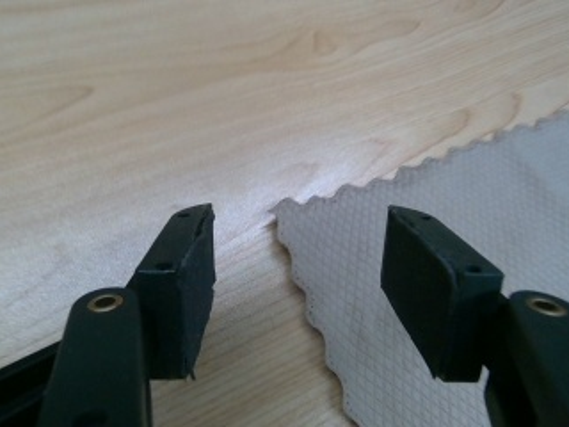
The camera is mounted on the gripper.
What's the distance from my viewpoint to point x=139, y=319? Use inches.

2.5 in

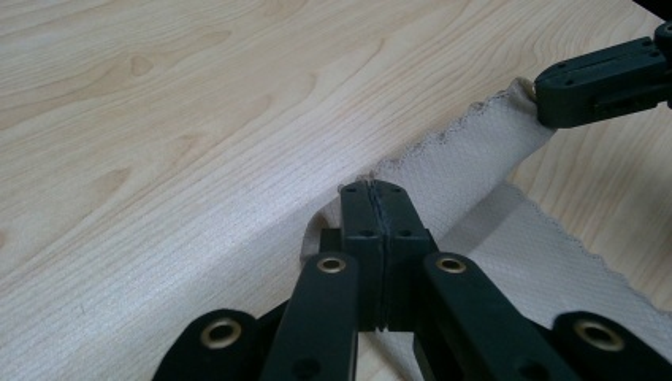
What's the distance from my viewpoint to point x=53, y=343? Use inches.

4.9 in

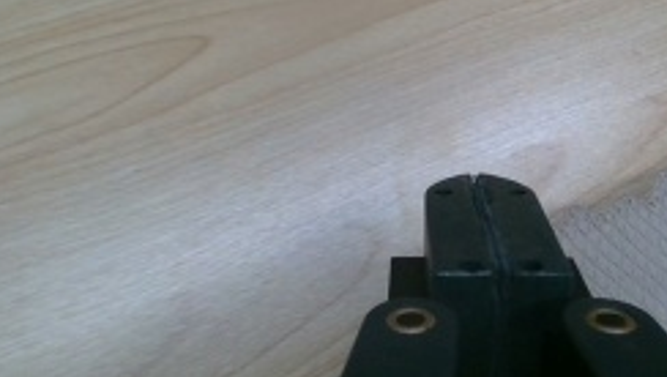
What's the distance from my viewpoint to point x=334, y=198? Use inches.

5.5 in

